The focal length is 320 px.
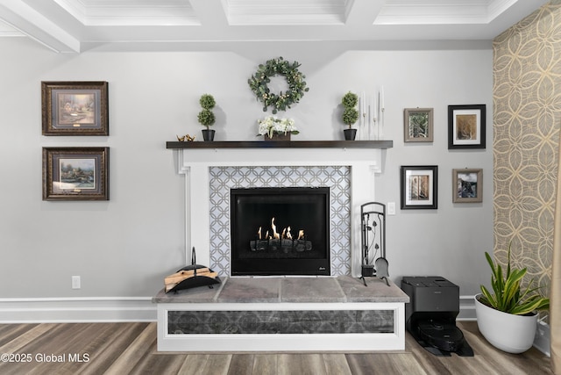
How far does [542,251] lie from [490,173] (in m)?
0.80

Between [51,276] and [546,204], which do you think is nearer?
[546,204]

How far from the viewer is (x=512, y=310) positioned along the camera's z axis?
235 cm

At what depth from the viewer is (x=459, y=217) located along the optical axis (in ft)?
9.66

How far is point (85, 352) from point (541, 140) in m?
3.79

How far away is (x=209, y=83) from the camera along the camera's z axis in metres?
2.94

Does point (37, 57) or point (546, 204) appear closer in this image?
point (546, 204)

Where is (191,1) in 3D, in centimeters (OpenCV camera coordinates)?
(-63, -131, 225)

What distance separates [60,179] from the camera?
2916 mm

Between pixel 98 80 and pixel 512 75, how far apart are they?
3.63 m

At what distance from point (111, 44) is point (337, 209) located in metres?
2.56

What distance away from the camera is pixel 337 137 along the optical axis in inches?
116

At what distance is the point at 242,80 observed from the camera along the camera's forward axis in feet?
9.66

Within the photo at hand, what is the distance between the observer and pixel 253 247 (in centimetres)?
300

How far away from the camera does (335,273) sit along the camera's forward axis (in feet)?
9.78

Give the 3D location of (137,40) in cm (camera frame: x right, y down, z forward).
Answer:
(-130, -133, 290)

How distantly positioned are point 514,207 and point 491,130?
2.39 ft

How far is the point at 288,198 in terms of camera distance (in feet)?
9.83

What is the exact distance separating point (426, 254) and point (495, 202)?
777 millimetres

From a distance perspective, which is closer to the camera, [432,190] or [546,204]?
[546,204]

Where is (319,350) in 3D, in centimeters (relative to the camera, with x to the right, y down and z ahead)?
(29, 121, 238)
